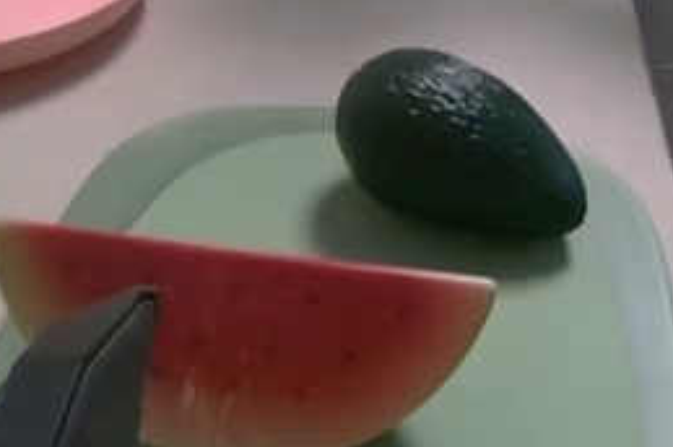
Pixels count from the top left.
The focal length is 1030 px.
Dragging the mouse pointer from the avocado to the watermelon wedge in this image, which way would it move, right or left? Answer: left
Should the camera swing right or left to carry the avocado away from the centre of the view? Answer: left
